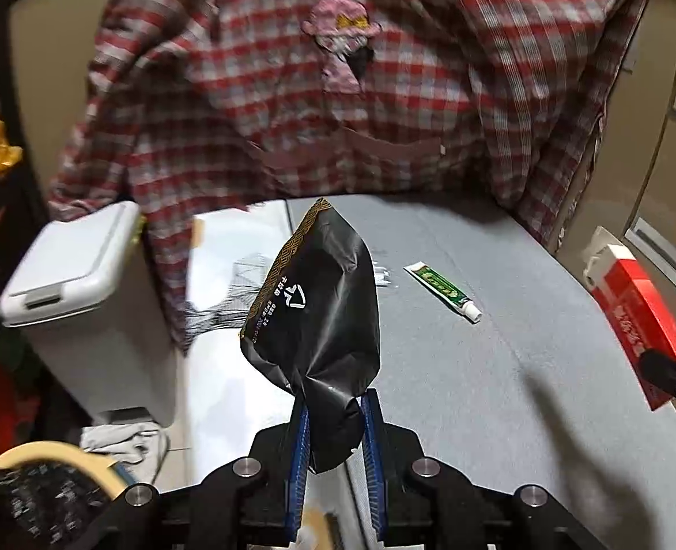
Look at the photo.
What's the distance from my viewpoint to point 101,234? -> 41.6 centimetres
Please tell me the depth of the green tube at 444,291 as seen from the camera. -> 39.2 centimetres
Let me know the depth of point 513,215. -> 55.7 centimetres
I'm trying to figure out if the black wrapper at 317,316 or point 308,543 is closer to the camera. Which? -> The black wrapper at 317,316
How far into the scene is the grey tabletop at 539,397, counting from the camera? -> 28.6 centimetres
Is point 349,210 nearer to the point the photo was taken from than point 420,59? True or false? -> False
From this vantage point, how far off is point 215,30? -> 40.8 centimetres
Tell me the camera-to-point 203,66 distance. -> 41.6 centimetres
